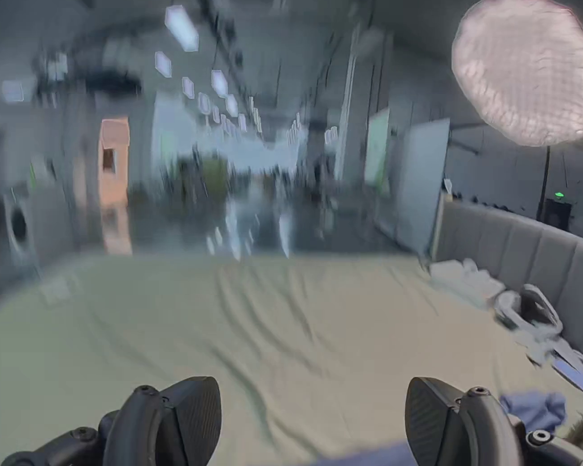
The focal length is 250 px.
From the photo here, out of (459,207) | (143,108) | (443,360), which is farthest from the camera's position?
(143,108)

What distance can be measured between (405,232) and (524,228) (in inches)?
113.77

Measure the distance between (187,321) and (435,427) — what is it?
0.64 meters

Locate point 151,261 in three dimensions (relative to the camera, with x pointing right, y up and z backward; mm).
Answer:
(-609, -106, -1005)

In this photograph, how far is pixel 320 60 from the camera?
6.62 m

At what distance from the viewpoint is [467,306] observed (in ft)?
2.45

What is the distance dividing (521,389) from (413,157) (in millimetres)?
3526

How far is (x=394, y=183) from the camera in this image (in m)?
3.95

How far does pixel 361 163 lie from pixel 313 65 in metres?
3.60

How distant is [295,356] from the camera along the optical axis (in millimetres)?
495

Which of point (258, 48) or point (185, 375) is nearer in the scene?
point (185, 375)

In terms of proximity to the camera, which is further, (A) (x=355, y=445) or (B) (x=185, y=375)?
(B) (x=185, y=375)

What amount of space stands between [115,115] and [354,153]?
258.44 inches

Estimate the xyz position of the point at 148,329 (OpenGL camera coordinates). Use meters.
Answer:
(-0.361, -0.224, -0.539)

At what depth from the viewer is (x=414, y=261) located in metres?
1.24

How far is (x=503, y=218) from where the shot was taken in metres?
0.83

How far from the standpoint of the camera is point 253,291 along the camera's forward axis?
2.589 feet

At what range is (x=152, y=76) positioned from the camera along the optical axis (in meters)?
5.71

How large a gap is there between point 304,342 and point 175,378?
11.66 inches

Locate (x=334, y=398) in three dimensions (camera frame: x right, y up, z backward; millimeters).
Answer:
(71, -291, -381)

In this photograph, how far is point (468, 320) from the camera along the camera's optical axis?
0.65 meters

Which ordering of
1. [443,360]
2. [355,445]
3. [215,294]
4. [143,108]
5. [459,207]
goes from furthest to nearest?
[143,108] > [459,207] > [215,294] > [443,360] > [355,445]

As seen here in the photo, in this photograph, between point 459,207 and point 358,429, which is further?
point 459,207
